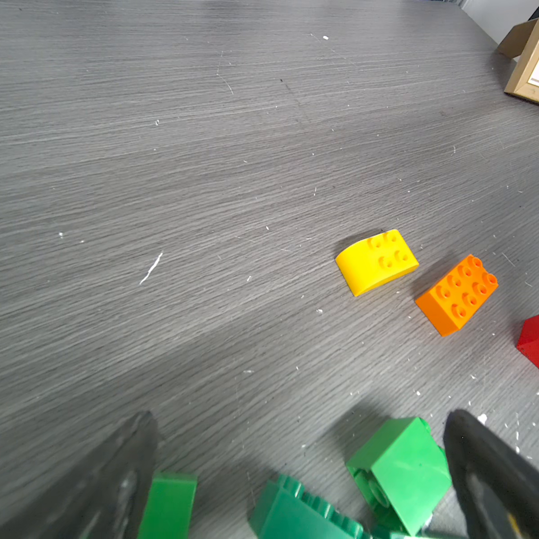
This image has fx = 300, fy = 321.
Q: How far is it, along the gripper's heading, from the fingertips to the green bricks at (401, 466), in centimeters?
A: ~2.7 centimeters
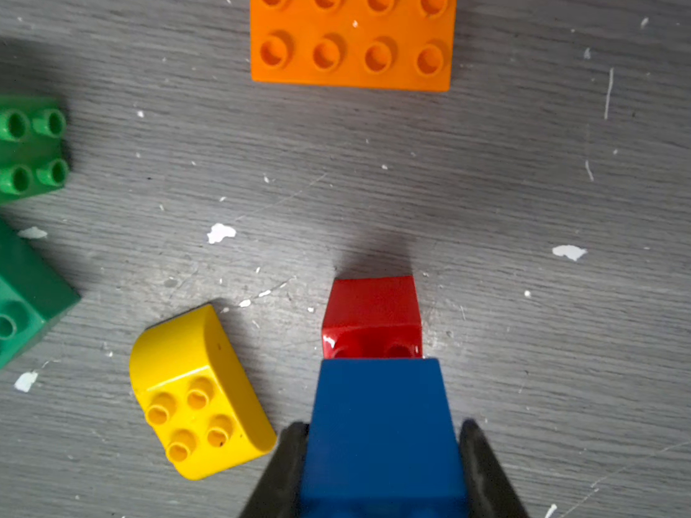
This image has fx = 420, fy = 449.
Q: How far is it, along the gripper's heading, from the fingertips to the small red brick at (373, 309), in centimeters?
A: ~4.6 centimeters
